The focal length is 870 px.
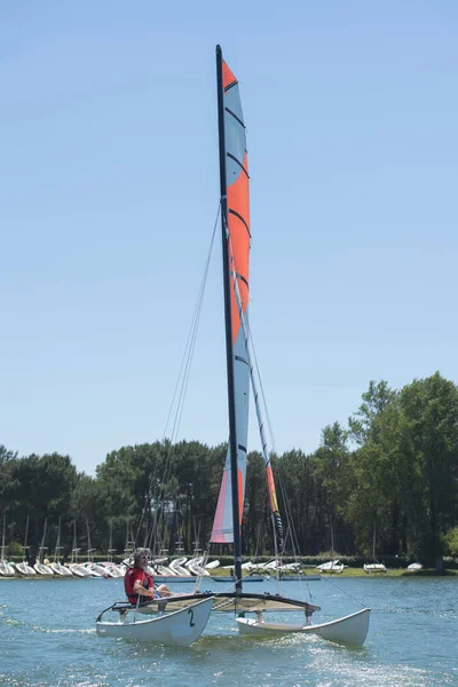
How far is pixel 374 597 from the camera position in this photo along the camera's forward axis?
4531cm

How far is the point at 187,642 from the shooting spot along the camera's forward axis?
21219 millimetres

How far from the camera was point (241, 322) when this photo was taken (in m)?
25.7

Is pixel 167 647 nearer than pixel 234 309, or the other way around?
pixel 167 647

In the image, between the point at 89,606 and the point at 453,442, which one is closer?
the point at 89,606

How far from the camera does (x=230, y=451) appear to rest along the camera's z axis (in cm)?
2448

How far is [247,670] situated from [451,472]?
59308 mm

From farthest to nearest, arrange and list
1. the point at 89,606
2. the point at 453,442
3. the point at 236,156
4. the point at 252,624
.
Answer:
1. the point at 453,442
2. the point at 89,606
3. the point at 236,156
4. the point at 252,624

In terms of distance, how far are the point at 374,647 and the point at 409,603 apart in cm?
1854

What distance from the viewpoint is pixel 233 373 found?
25.0 metres

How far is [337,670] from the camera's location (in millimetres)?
18359

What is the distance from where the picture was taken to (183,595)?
2188 cm

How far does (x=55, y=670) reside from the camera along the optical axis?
741 inches

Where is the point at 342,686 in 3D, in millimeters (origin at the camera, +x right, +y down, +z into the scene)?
(2184, 6574, 16750)

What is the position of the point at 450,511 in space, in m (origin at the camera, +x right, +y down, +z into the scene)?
(19.49, 14.76, 76.88)

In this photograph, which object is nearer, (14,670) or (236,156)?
(14,670)

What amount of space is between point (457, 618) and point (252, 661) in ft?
46.8

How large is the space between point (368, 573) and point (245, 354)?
181ft

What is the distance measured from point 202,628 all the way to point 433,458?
56.4 meters

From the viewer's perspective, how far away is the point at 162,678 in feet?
58.2

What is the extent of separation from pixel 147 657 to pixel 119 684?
9.73ft

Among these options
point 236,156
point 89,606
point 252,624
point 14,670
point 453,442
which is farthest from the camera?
point 453,442

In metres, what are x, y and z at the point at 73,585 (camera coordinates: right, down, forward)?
(-12.09, 18.87, 68.06)
